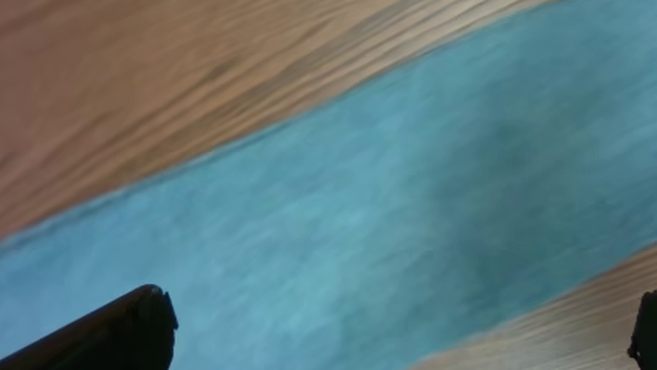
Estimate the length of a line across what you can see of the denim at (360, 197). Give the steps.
Physical span ≈ 17.6 cm
Opposite edges: (321, 106), (428, 354)
Apparent span = √((428 − 321)² + (354 − 106)²) = 270 px
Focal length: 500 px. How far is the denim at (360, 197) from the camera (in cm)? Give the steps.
Distance from the camera = focal length × physical span ÷ apparent span = 500 × 17.6 ÷ 270 = 32.6 cm
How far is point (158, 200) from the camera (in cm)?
35.0
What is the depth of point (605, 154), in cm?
30.1
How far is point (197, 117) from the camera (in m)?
0.34
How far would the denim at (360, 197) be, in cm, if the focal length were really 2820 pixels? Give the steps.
Distance from the camera = focal length × physical span ÷ apparent span = 2820 × 17.6 ÷ 270 = 183.8 cm
